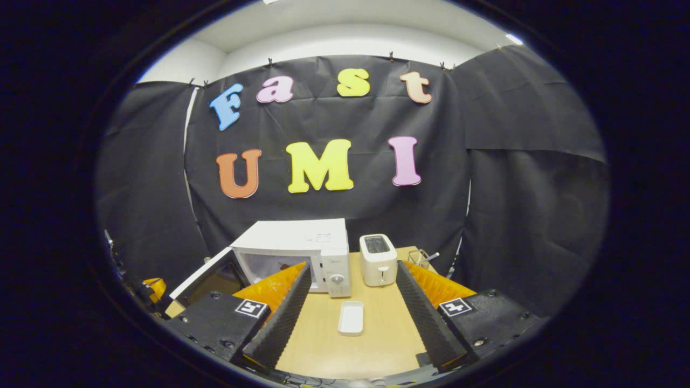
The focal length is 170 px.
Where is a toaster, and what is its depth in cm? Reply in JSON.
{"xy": [377, 260], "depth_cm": 57.4}
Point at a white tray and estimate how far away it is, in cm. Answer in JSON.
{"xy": [351, 318], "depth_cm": 43.2}
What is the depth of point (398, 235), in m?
1.000
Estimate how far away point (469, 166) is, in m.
0.871
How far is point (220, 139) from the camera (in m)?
0.794
